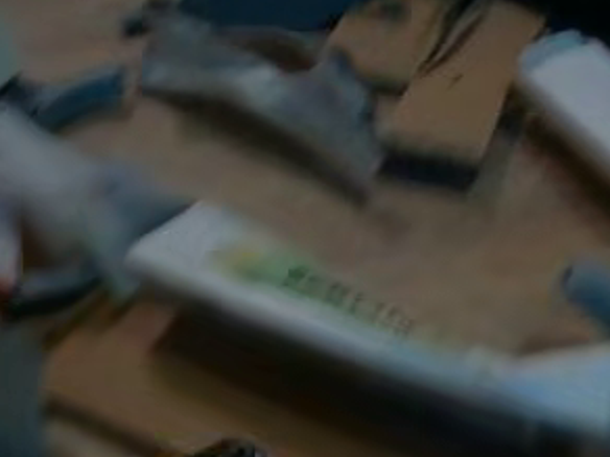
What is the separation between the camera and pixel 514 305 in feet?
0.78

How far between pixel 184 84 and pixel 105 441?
0.500 ft

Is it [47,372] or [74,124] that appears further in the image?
[74,124]

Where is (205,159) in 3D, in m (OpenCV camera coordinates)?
(-0.033, -0.023, 0.305)

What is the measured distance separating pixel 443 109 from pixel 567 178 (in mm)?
49

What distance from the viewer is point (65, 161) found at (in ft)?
0.86

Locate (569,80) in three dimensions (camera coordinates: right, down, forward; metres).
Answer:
(0.087, -0.049, 0.281)

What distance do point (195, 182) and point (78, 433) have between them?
10.6 centimetres

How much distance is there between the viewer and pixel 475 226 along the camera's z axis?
0.27m

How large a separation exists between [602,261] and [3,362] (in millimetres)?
164

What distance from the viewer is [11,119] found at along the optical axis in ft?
0.92

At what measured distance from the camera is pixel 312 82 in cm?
27.9

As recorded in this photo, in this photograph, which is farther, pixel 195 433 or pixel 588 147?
pixel 588 147

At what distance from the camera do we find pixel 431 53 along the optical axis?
1.109 ft

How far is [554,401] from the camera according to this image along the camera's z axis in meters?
0.17

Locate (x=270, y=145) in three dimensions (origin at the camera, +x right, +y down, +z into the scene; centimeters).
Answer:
(-1.1, -2.8, 30.9)

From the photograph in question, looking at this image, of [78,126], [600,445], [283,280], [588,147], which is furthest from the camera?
[78,126]

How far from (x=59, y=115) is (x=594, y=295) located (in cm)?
20.4

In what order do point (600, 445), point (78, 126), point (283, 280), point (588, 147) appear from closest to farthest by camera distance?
point (600, 445), point (283, 280), point (588, 147), point (78, 126)

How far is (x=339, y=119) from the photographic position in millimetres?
272

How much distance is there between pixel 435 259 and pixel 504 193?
0.134 ft

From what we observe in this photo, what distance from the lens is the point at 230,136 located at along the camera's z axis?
12.42 inches

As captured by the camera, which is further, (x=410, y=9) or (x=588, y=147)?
(x=410, y=9)
